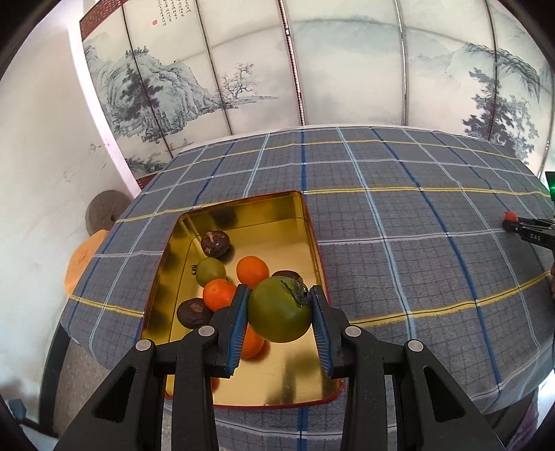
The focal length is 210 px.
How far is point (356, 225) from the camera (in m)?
0.276
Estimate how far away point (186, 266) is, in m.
0.274
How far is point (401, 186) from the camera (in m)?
0.318
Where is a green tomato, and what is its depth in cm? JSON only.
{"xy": [278, 311], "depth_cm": 9.6}
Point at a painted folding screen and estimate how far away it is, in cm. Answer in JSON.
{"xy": [347, 69], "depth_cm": 67.1}
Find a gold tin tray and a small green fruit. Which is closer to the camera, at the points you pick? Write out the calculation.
Gold tin tray: pixel (278, 375), depth ≈ 16.5 cm
Small green fruit: pixel (210, 271), depth ≈ 22.5 cm
Depths: 16.5 < 22.5
Closer to the camera: gold tin tray
